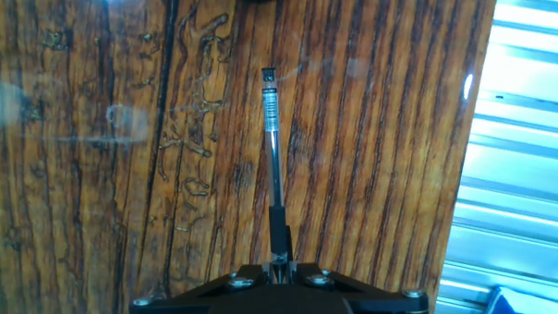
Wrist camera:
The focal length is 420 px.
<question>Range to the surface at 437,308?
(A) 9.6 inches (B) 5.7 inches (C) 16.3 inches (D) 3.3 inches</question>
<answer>C</answer>
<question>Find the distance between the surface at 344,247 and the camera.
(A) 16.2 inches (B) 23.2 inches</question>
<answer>A</answer>
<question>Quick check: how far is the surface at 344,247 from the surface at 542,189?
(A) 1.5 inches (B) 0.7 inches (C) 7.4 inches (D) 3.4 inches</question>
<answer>C</answer>
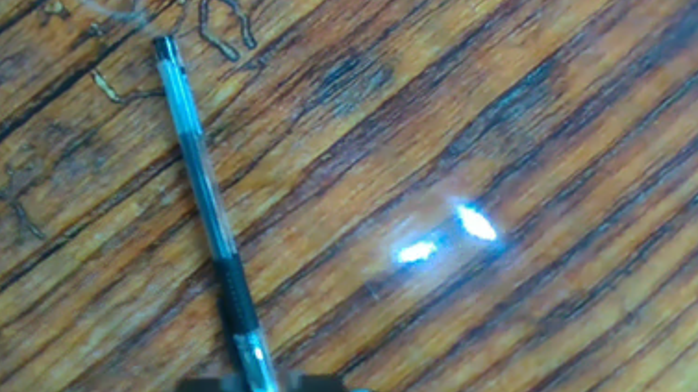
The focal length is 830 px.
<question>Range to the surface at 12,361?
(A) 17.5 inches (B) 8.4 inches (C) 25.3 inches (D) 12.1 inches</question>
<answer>D</answer>
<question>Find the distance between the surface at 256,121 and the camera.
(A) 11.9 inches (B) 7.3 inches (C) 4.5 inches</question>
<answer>A</answer>
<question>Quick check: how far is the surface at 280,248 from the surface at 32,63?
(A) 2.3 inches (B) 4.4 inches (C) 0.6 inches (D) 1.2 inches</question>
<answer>B</answer>
